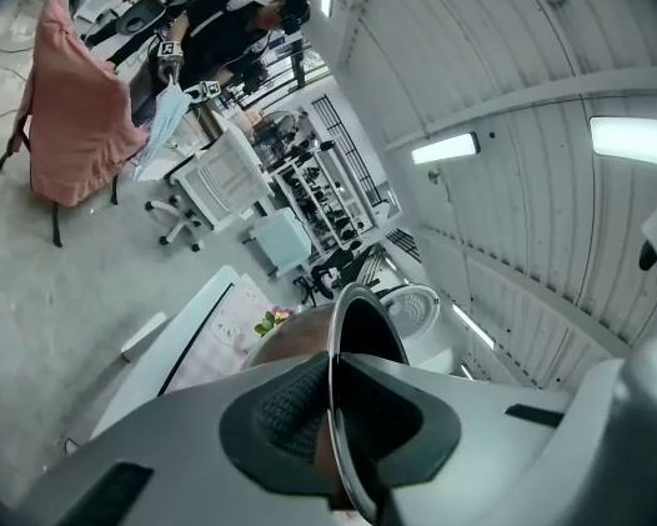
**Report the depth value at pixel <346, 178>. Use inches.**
about 137.0 in

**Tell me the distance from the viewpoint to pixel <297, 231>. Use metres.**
about 2.247 m

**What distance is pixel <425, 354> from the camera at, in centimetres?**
about 431.4 cm

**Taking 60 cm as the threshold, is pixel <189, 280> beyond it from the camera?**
yep

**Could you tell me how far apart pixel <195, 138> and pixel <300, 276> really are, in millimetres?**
about 2691 mm

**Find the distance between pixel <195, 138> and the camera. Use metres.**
about 1.925 m

